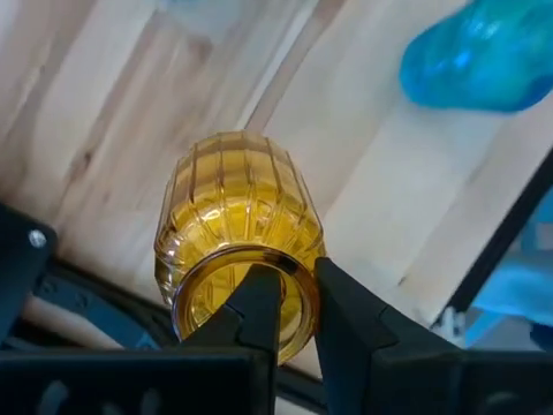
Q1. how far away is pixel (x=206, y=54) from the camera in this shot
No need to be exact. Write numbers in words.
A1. two hundred fifty millimetres

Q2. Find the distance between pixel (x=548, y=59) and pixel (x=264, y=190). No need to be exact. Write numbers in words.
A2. one hundred eighty-six millimetres

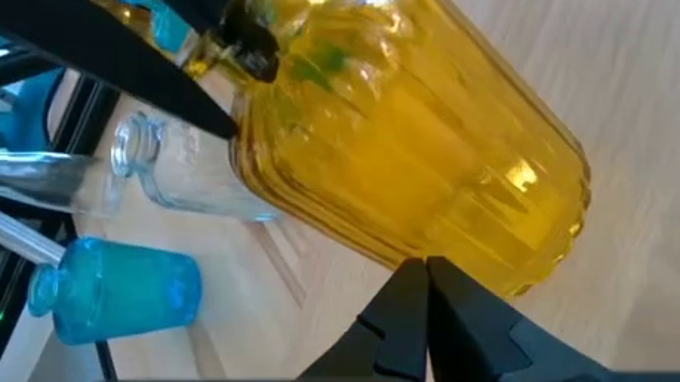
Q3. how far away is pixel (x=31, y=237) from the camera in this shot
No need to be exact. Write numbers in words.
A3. five hundred twenty-three millimetres

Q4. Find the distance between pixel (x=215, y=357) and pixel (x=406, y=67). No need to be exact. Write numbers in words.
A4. three hundred four millimetres

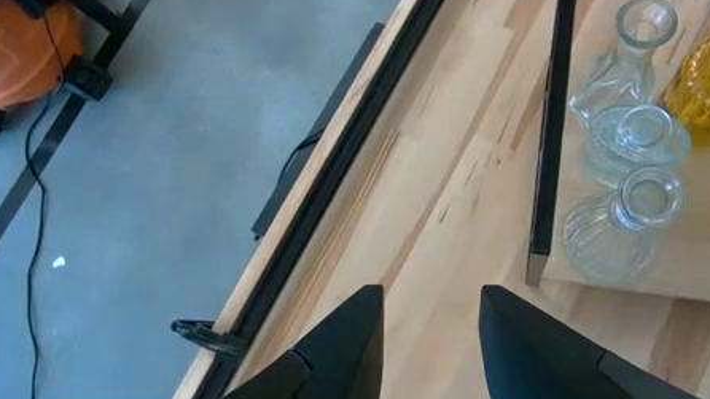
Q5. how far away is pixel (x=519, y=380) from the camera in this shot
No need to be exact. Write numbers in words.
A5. eighty millimetres

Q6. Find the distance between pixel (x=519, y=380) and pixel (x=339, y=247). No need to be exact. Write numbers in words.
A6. four hundred thirty-two millimetres

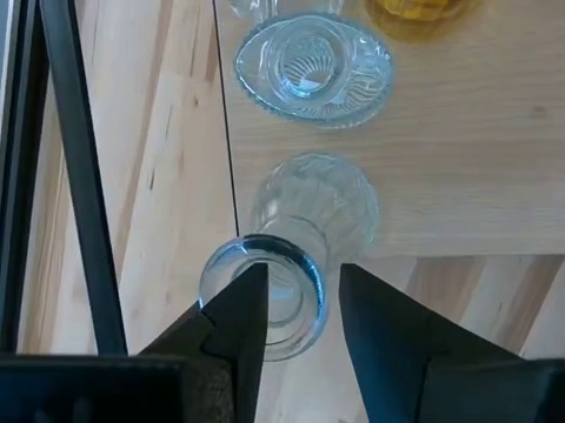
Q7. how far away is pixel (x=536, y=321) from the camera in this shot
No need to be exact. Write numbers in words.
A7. two hundred sixty-five millimetres

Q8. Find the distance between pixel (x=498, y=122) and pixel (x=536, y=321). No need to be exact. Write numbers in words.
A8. one hundred forty-nine millimetres

